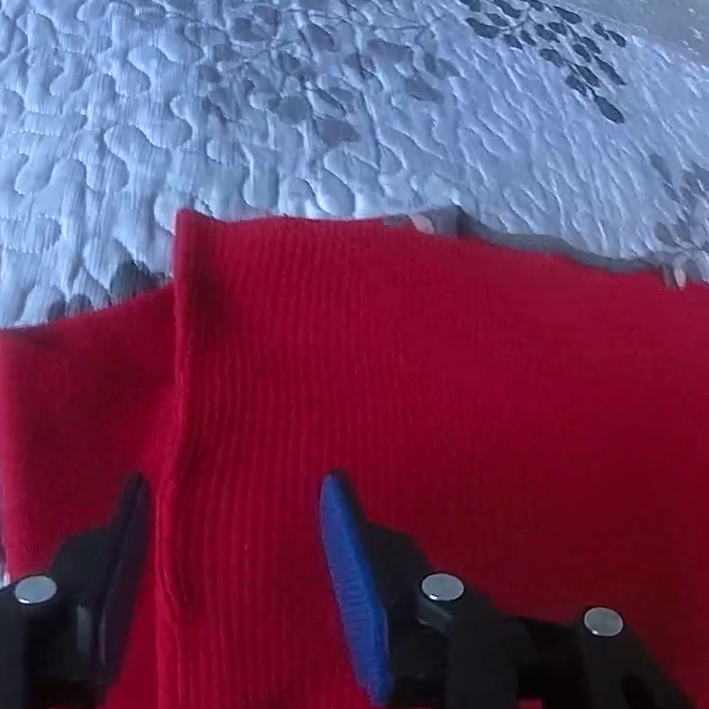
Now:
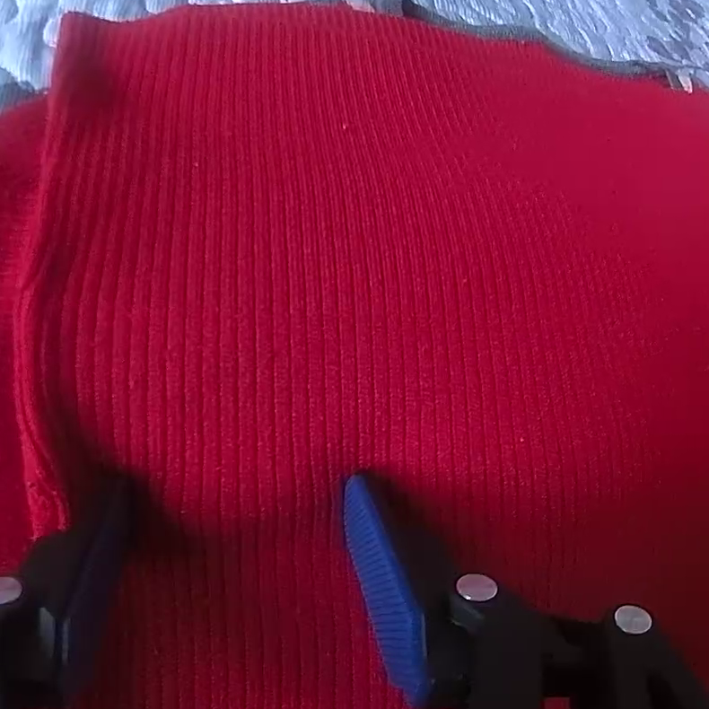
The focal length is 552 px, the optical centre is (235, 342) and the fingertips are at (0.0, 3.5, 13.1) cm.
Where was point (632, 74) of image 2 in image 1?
[634, 272]
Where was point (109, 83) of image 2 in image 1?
[228, 299]
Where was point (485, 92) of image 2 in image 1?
[515, 305]
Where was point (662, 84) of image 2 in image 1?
[659, 280]
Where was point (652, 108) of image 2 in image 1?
[648, 304]
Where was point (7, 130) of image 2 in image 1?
[137, 326]
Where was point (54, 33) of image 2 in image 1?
[166, 219]
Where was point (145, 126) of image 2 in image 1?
[254, 348]
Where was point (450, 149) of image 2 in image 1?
[486, 362]
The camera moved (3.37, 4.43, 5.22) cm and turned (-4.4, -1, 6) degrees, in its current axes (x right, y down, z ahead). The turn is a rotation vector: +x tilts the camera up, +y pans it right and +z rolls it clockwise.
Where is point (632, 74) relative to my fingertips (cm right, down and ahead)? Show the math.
Same point in image 1: (634, 272)
Lens distortion: too large to triangulate
Depth by eye ~ 19.1 cm
Right of the camera ~ 19.1 cm
Down from the camera ~ -12.9 cm
Offset = (right, down, depth) - fingertips = (19.1, -12.9, 19.1) - (0.0, 3.5, 13.1) = (19.1, -16.4, 6.0) cm
Between the fingers? no
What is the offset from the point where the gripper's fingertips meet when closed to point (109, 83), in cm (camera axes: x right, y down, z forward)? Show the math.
Same point in image 1: (228, 299)
Lens distortion: too large to triangulate
Depth by eye ~ 14.3 cm
Right of the camera ~ -3.6 cm
Down from the camera ~ -7.5 cm
Offset = (right, down, depth) - fingertips = (-3.6, -7.5, 14.3) - (0.0, 3.5, 13.1) = (-3.6, -11.0, 1.2) cm
Between the fingers? no
